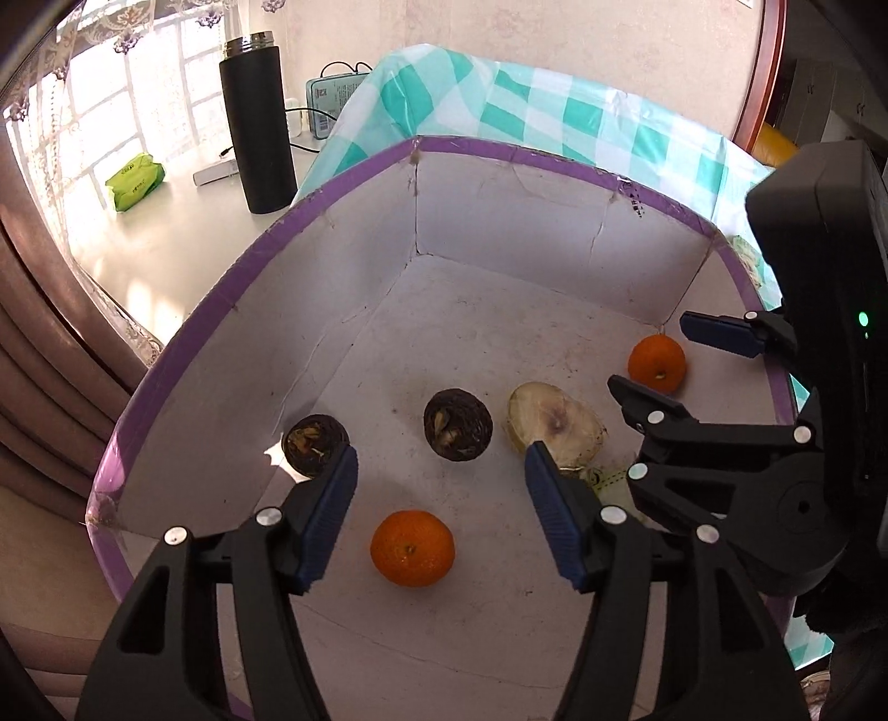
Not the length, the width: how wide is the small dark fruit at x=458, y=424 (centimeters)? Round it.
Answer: 4 cm
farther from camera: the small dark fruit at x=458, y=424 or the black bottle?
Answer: the black bottle
